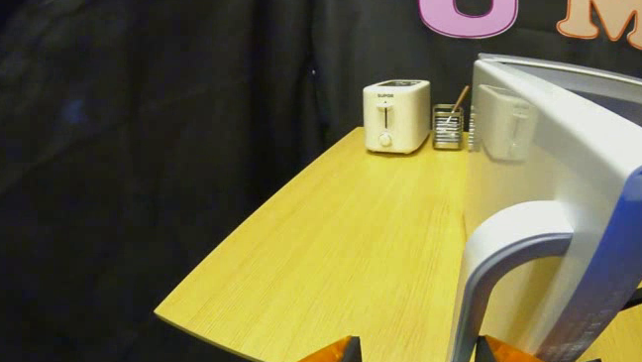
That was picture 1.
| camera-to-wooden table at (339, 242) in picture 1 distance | 431 millimetres. |
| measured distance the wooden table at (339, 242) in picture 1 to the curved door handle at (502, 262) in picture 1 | 348 millimetres. |
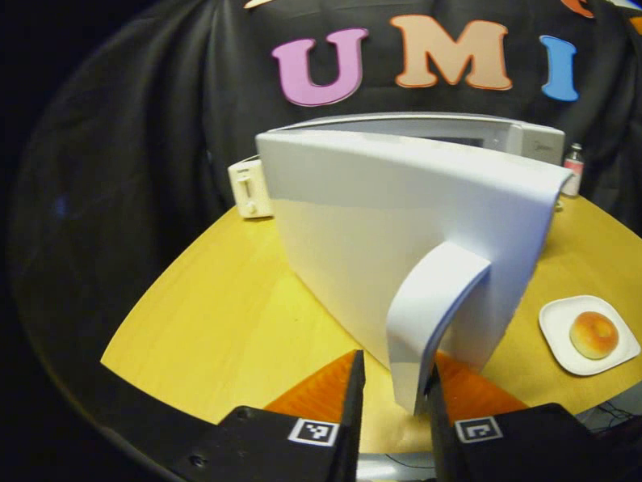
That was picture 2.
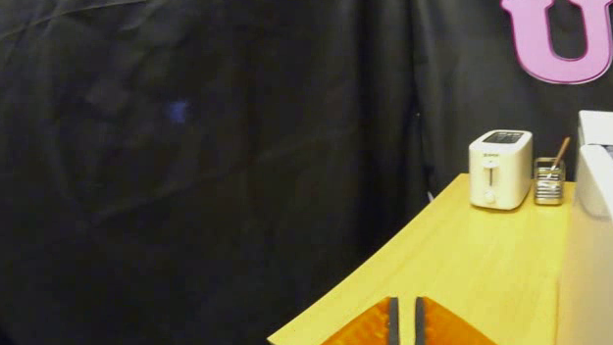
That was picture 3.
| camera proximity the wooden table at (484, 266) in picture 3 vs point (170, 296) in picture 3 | The wooden table at (484, 266) in picture 3. |
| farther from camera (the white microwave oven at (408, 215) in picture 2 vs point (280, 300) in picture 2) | Point (280, 300) in picture 2. |
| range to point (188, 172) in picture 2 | 816 millimetres. |
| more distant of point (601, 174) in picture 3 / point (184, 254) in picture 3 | Point (184, 254) in picture 3. |
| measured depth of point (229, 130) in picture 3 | 572 millimetres. |
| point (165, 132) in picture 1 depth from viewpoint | 557 millimetres. |
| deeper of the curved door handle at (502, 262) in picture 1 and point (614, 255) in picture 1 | The curved door handle at (502, 262) in picture 1. |
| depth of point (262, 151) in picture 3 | 615 millimetres. |
